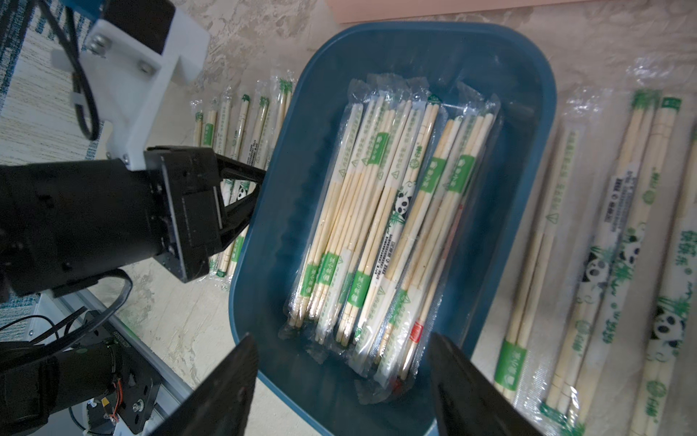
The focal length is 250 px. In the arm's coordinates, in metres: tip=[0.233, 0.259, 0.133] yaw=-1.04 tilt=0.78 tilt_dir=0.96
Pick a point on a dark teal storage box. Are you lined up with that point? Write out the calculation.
Dark teal storage box: pixel (547, 113)
Going straight down, the gripper lands at: (396, 318)
Offset right in the picture ≈ 0.091 m
Offset up in the picture ≈ 0.103 m
Picture right, in the arm's axes = (cos(yaw), sin(yaw)) = (cos(-1.04), sin(-1.04)) = (0.506, -0.862)
Picture up, in the arm's axes = (-sin(yaw), cos(yaw)) = (0.862, 0.506)
Move = offset right × picture right + offset up × picture up = 0.091 × (0.506, -0.862) + 0.103 × (0.862, 0.506) = (0.135, -0.026) m
New position = tip + move = (0.233, 0.259) + (0.135, -0.026) = (0.368, 0.233) m
Length of the move = √(0.135² + (-0.026)²) = 0.137 m
Lined up (within 0.02 m)? 0.137 ≥ 0.02, so no
